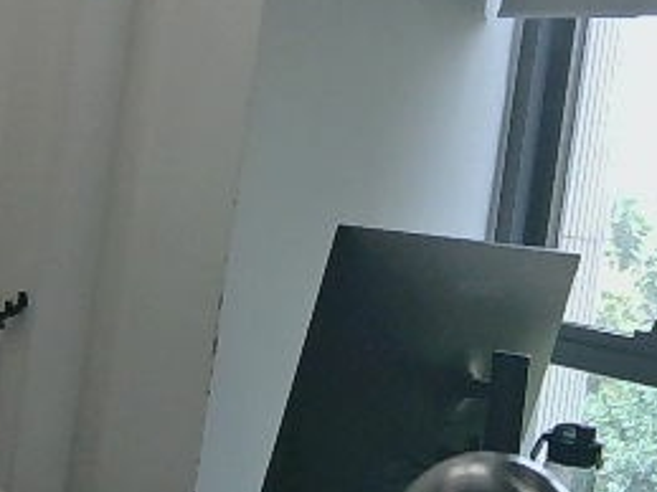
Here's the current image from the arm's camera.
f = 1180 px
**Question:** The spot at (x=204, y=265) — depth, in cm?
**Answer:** 253.4

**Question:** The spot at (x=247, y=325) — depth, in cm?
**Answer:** 256.3

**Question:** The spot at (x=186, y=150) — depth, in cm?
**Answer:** 258.1

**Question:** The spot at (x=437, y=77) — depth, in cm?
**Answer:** 293.6

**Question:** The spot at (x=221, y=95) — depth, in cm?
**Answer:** 251.9

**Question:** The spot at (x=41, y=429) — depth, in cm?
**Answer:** 272.1

